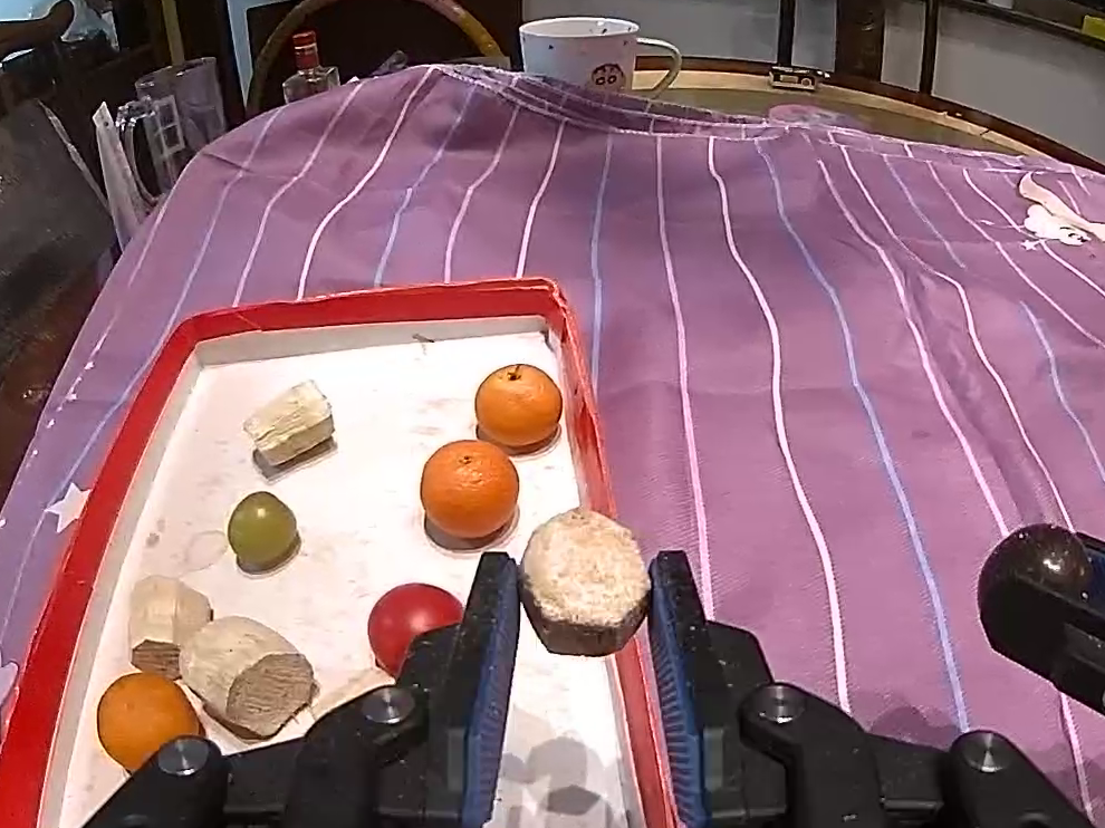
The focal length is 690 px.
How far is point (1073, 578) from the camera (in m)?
0.112
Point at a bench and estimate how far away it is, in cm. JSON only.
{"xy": [866, 358], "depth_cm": 32.6}
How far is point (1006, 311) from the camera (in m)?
0.339
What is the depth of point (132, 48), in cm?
115.2
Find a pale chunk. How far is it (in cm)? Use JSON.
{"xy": [584, 580], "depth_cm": 11.2}
